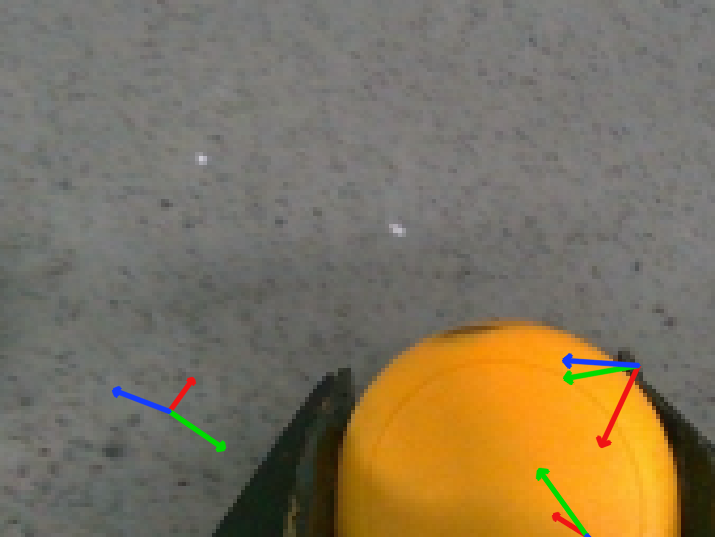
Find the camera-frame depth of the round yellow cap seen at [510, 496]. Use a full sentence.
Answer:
The distance between the lens and the round yellow cap seen at [510, 496] is 0.074 metres.
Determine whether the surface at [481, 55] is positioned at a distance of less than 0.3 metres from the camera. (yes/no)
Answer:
yes
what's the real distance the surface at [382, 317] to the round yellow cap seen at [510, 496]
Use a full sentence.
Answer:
A string stretched from the surface at [382, 317] to the round yellow cap seen at [510, 496] would measure 0.118 metres.
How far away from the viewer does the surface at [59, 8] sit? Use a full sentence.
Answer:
In this image, the depth of the surface at [59, 8] is roughly 0.223 metres.
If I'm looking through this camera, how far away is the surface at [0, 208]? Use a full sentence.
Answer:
The distance from the camera to the surface at [0, 208] is 0.193 metres.
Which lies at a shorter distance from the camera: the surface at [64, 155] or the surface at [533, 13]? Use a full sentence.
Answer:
Of the surface at [64, 155] and the surface at [533, 13], the one in front from the camera's view is the surface at [64, 155].
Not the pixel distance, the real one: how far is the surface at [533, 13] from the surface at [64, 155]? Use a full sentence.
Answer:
The distance separating the surface at [533, 13] and the surface at [64, 155] is roughly 0.156 metres.
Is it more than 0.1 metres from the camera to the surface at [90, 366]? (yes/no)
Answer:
yes
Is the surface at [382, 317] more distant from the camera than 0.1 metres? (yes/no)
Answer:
yes
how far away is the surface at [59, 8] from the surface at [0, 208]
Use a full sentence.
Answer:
The estimated distance from the surface at [59, 8] to the surface at [0, 208] is 0.071 metres.
